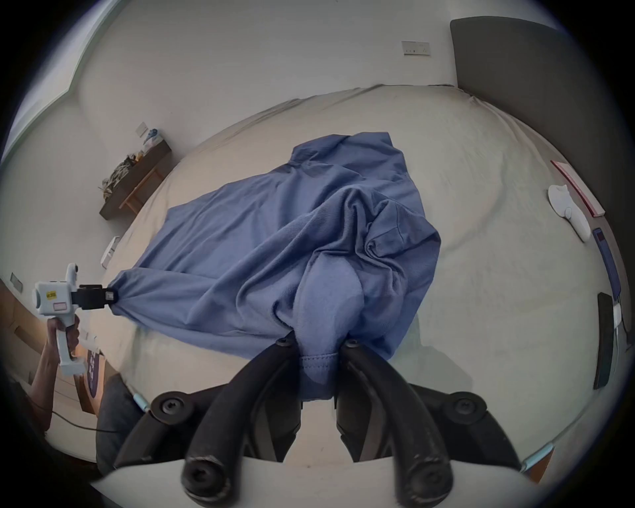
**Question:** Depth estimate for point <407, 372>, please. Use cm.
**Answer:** Looks like 13.8 cm.

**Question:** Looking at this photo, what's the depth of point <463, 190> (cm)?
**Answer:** Close to 22.6 cm.

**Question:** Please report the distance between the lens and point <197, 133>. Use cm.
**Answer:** Maybe 110.9 cm.

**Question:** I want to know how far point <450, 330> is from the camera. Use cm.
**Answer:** Around 14.4 cm.

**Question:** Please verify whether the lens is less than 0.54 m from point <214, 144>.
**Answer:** No.

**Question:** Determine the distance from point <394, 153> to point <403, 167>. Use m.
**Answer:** I get 0.038 m.

